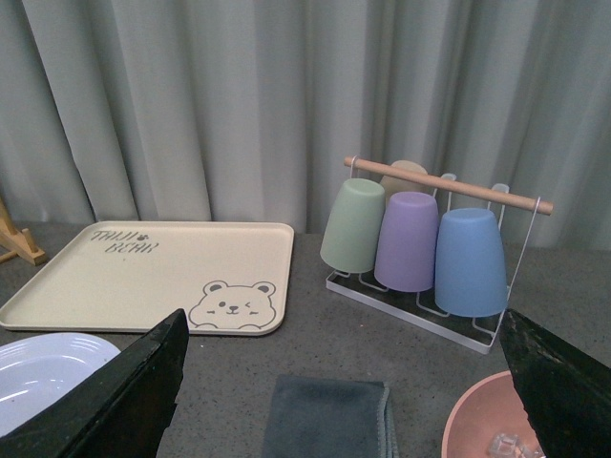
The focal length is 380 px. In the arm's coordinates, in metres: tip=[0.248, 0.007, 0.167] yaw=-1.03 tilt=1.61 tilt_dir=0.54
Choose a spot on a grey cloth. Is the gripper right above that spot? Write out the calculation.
Grey cloth: at (321, 419)
Going straight down, the gripper lands: below the image
Gap right in the image ≈ 0.001 m
Gap up in the image ≈ 0.161 m
Image right, in the arm's axes = (cos(yaw), sin(yaw)) = (cos(-1.03), sin(-1.03)) = (0.515, -0.857)
Image up, in the arm's axes = (-sin(yaw), cos(yaw)) = (0.857, 0.515)
Move = gap right * image right + gap up * image up = 0.001 * (0.515, -0.857) + 0.161 * (0.857, 0.515) = (0.138, 0.082) m
Goal = tip + move = (0.248, 0.007) + (0.138, 0.082) = (0.386, 0.089) m
Length of the move = sqrt(0.138^2 + 0.082^2) = 0.161 m
Lined up (within 0.02 m)? 0.161 >= 0.02, so no
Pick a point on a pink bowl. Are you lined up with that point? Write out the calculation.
Pink bowl: at (463, 438)
Going straight down, the gripper lands: below the image
Gap right in the image ≈ 0.107 m
Gap up in the image ≈ 0.103 m
Image right, in the arm's axes = (cos(yaw), sin(yaw)) = (cos(-1.03), sin(-1.03)) = (0.515, -0.857)
Image up, in the arm's axes = (-sin(yaw), cos(yaw)) = (0.857, 0.515)
Move = gap right * image right + gap up * image up = 0.107 * (0.515, -0.857) + 0.103 * (0.857, 0.515) = (0.143, -0.039) m
Goal = tip + move = (0.248, 0.007) + (0.143, -0.039) = (0.391, -0.032) m
Length of the move = sqrt(0.143^2 + (-0.039)^2) = 0.148 m
Lined up (within 0.02 m)? 0.148 >= 0.02, so no
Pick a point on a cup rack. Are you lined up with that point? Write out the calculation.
Cup rack: at (416, 309)
Going straight down, the gripper lands: below the image
Gap right in the image ≈ 0.130 m
Gap up in the image ≈ 0.312 m
Image right, in the arm's axes = (cos(yaw), sin(yaw)) = (cos(-1.03), sin(-1.03)) = (0.515, -0.857)
Image up, in the arm's axes = (-sin(yaw), cos(yaw)) = (0.857, 0.515)
Move = gap right * image right + gap up * image up = 0.130 * (0.515, -0.857) + 0.312 * (0.857, 0.515) = (0.334, 0.049) m
Goal = tip + move = (0.248, 0.007) + (0.334, 0.049) = (0.582, 0.056) m
Length of the move = sqrt(0.334^2 + 0.049^2) = 0.338 m
Lined up (within 0.02 m)? 0.338 >= 0.02, so no
